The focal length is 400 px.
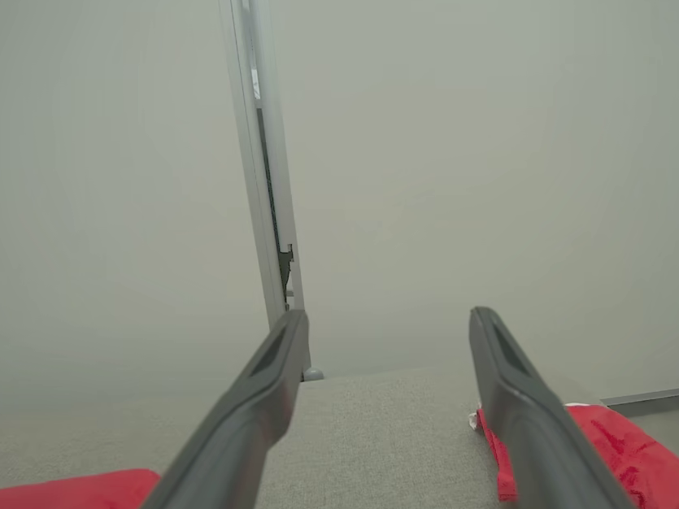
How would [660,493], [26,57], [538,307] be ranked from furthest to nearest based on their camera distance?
[538,307] > [26,57] > [660,493]

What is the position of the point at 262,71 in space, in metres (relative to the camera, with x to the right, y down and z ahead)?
(-0.126, -0.302, 0.706)

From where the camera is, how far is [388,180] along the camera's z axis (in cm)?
74.0

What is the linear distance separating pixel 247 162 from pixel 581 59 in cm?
62.4

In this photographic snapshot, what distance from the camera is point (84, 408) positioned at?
1.643ft

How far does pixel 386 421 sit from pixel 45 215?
664 millimetres

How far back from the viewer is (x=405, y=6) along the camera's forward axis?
686 mm

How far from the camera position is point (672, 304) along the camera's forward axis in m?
0.799

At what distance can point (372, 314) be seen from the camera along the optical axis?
788mm

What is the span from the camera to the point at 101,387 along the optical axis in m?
0.778

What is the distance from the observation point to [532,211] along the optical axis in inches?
29.70

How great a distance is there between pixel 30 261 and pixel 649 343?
48.48 inches

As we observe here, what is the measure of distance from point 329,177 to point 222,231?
0.697 ft

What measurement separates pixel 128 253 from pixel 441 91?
614mm

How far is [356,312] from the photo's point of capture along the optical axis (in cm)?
78.6

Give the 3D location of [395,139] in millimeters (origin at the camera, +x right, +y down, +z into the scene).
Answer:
(100, -204, 726)

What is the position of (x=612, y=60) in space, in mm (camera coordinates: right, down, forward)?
(499, -358, 706)

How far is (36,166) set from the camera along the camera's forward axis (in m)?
0.704

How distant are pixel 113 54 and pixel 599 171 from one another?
0.870m

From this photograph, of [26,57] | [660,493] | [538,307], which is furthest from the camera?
[538,307]

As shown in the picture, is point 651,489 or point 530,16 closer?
point 651,489

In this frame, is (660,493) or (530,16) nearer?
(660,493)

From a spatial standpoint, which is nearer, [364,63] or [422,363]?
[364,63]
